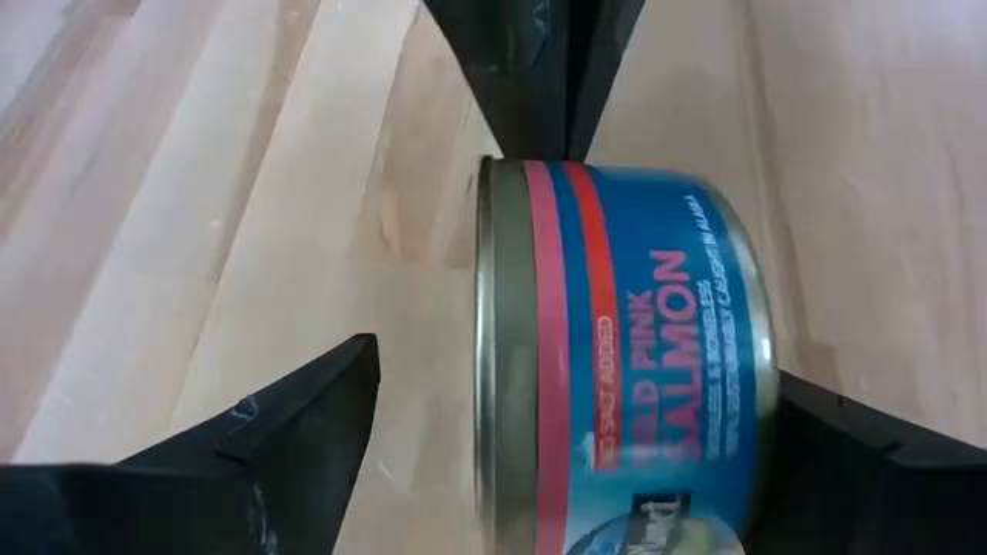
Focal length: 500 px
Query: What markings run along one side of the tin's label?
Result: Pink and red stripes
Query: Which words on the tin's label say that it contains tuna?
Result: None do, as the label says it contains pink salmon.
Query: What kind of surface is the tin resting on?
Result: It is resting on a light-coloured wooden surface.
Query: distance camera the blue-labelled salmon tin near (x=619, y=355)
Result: 7.1 centimetres.
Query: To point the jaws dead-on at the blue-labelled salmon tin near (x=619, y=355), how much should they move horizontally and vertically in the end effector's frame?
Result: 0.8 centimetres right; 2.0 centimetres up.
